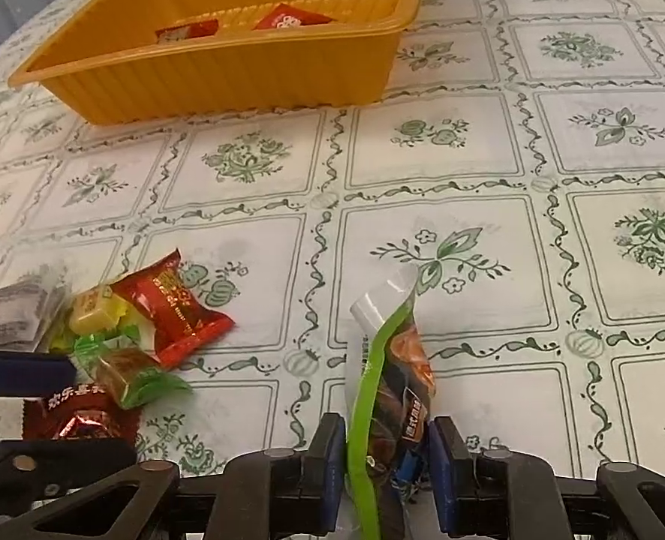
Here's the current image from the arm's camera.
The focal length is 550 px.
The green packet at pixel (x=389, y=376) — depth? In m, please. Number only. 0.132
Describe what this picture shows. A gripper holds a snack packet with a green edge above a patterned tablecloth, with small wrapped sweets to the left and an orange tray holding red packets at the back.
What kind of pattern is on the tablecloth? Green leaves and flowers in squares
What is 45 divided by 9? 45 divided by 9 is 5.
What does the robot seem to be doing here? It seems to be picking up a wrapped snack, perhaps to sort it or put it in a container.
